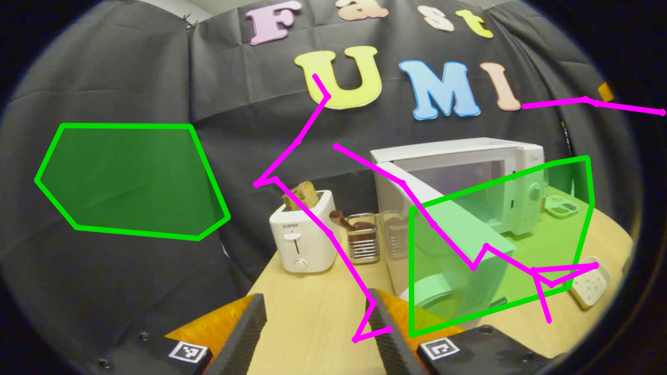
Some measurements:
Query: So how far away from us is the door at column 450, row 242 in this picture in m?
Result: 0.133
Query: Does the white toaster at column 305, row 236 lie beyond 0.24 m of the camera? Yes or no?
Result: yes
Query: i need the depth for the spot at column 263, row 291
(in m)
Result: 0.446
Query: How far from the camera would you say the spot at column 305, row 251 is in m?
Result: 0.494
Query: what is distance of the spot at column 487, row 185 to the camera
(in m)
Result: 0.509
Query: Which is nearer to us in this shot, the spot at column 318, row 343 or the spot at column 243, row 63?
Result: spot at column 318, row 343
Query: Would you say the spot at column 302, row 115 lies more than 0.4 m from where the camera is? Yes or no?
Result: yes
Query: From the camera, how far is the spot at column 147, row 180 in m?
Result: 0.540
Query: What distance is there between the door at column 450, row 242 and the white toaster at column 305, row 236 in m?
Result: 0.389
